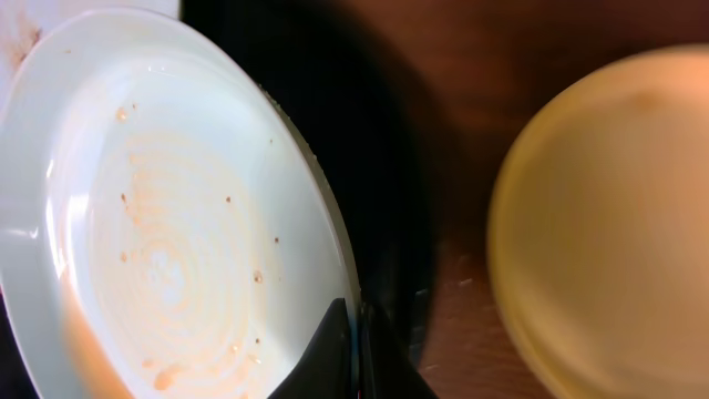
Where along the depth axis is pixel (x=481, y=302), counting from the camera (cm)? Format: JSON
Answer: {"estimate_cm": 18.3}
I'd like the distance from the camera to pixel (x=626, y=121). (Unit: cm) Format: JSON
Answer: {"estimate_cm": 18.2}
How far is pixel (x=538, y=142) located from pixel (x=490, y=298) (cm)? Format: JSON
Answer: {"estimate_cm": 8.3}
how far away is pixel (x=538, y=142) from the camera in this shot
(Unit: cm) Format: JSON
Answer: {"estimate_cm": 18.0}
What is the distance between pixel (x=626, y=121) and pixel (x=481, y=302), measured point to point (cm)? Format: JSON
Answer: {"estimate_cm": 11.8}
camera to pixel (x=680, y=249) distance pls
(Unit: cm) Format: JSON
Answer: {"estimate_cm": 17.3}
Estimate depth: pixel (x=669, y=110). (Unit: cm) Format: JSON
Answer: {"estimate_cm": 18.0}
